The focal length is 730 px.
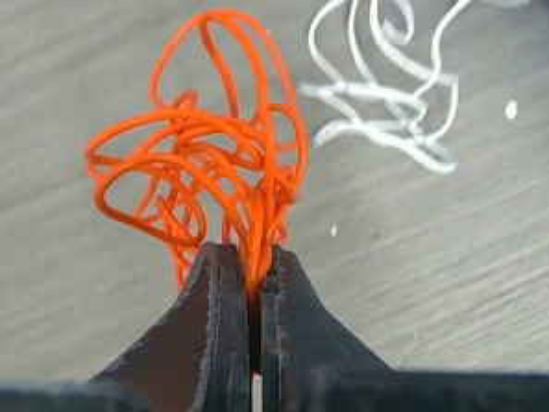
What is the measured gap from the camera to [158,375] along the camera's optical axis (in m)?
0.084

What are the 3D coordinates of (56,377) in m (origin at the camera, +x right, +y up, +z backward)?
(-0.084, -0.066, -0.282)

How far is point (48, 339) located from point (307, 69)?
14.4 centimetres

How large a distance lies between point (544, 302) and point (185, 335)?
0.210m

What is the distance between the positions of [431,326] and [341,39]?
11.3 cm

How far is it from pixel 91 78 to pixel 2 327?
0.103 meters

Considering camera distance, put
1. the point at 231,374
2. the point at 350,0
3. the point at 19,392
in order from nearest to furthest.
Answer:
the point at 19,392 → the point at 231,374 → the point at 350,0

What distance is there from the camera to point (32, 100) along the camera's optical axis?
0.908 ft

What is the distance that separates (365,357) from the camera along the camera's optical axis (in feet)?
0.301

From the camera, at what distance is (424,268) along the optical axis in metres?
0.275

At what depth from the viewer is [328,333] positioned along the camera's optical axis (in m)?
0.099

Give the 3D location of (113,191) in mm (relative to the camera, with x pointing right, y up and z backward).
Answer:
(-61, 6, -277)

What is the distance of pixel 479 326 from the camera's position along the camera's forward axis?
0.903 feet

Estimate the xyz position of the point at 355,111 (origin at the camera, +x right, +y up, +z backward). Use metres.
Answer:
(0.031, 0.036, -0.273)

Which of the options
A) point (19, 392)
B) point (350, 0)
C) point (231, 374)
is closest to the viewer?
point (19, 392)

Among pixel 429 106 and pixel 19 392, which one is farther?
pixel 429 106

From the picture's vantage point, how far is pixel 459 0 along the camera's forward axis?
269 millimetres

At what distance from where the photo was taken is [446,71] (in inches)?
10.67

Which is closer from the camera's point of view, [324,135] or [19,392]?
[19,392]

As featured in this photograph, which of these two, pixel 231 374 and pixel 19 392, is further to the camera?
pixel 231 374

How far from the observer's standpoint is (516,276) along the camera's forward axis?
27.4cm

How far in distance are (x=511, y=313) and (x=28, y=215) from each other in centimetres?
18.7
